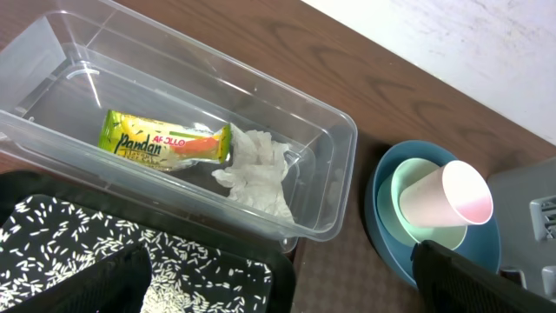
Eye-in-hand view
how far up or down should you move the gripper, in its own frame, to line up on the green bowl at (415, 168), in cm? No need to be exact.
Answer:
down: 10 cm
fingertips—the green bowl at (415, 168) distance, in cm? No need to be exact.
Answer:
33 cm
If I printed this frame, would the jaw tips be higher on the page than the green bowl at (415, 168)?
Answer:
no
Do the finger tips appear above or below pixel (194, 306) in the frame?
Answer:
above
